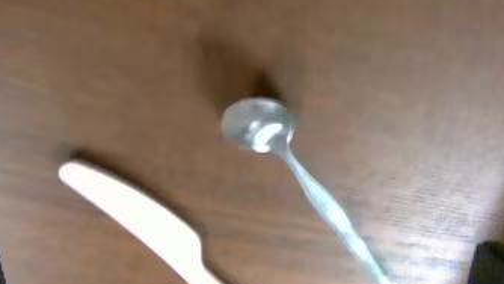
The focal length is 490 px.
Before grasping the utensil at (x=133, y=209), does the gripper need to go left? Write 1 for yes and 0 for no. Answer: 1
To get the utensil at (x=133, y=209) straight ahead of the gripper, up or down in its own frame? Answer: down
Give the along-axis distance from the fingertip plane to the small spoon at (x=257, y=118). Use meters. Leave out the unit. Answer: 0.114
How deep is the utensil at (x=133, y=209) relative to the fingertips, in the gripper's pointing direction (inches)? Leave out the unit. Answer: 4.5
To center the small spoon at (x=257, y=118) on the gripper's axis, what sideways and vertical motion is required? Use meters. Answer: right 0.007 / down 0.028
